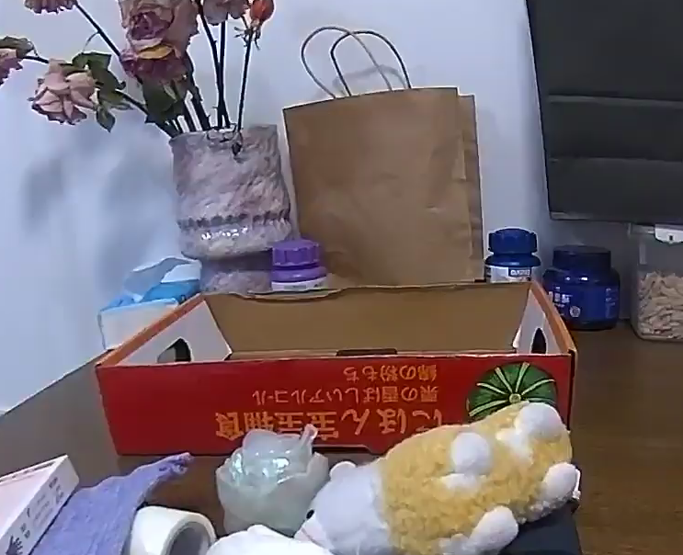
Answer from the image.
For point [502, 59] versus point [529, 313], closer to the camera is point [529, 313].
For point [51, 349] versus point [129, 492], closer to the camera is point [129, 492].
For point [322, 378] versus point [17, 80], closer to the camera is point [322, 378].
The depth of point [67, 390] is 65 cm.
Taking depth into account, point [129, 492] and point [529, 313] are 40 cm apart.
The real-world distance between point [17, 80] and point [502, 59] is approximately 68 cm.
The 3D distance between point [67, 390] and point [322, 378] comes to 35 cm.
